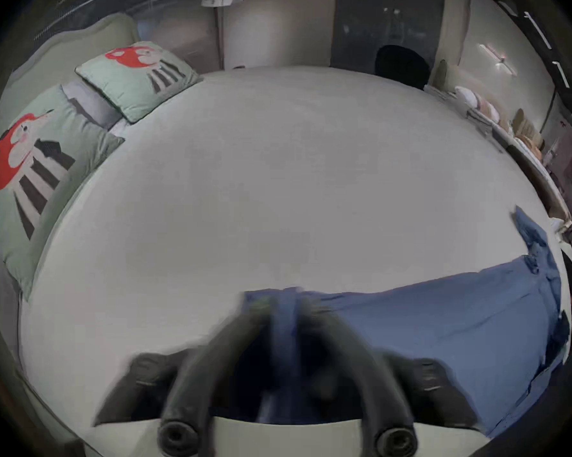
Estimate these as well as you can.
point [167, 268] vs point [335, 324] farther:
point [167, 268]
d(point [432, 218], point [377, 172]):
8.3 cm
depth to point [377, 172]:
19.1 cm
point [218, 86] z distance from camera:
46.7 cm
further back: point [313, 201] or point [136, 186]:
point [136, 186]
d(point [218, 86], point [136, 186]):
50.2 cm
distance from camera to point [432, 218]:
15.4 cm
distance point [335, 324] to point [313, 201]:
11.7 cm
